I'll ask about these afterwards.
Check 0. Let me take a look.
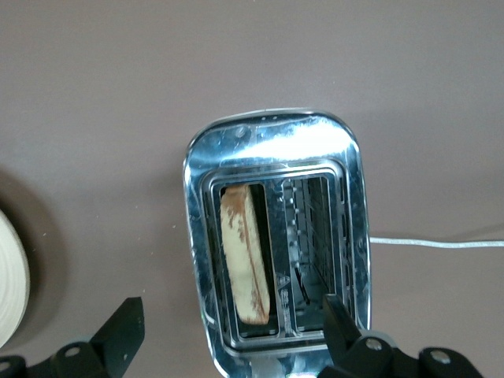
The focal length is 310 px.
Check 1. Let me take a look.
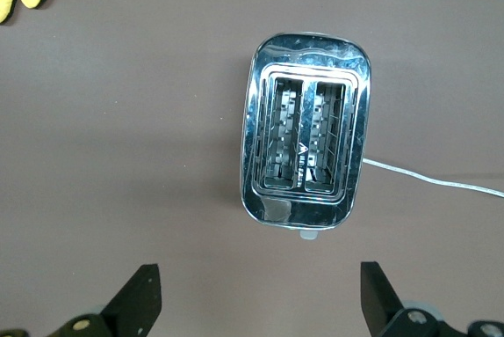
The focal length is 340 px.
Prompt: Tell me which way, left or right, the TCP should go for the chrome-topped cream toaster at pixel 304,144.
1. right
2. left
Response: 1. right

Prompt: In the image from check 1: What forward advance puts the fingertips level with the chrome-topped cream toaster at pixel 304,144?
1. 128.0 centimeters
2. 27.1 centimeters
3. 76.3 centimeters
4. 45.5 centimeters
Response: 2. 27.1 centimeters

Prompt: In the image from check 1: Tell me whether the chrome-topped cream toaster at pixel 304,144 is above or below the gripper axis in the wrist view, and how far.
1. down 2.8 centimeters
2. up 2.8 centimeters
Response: 2. up 2.8 centimeters

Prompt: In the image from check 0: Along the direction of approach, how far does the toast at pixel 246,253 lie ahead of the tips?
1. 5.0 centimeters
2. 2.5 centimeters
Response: 1. 5.0 centimeters

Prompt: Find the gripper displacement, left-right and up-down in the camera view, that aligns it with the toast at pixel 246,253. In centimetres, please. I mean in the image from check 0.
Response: right 0.6 centimeters, up 1.0 centimeters

